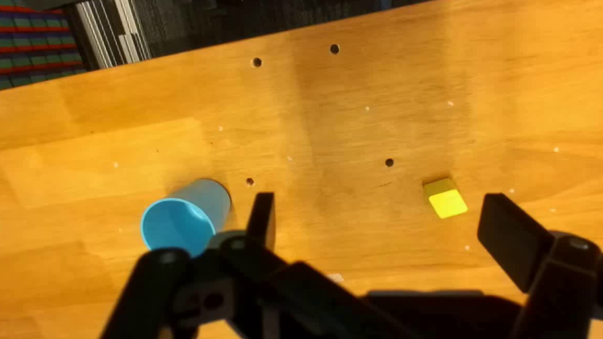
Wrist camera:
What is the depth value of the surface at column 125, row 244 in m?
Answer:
0.498
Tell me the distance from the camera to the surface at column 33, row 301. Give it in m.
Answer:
0.560
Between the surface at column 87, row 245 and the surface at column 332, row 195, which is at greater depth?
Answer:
surface at column 87, row 245
